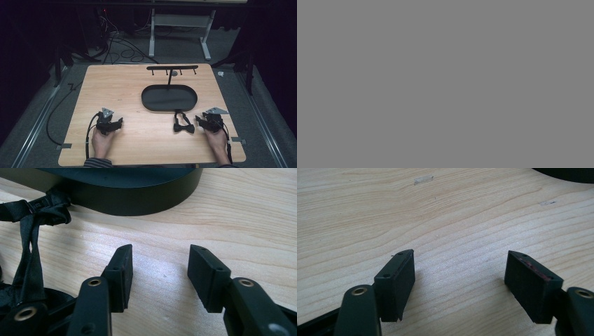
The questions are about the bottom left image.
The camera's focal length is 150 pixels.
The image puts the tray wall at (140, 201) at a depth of 0.122 metres.
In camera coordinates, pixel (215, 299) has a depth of 0.072 metres.
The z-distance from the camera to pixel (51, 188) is 0.137 metres.
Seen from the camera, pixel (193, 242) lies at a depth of 0.125 metres.
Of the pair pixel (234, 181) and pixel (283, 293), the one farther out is pixel (234, 181).
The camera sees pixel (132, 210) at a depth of 0.130 metres.
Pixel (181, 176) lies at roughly 0.117 metres from the camera.
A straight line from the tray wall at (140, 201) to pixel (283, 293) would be 0.124 metres long.
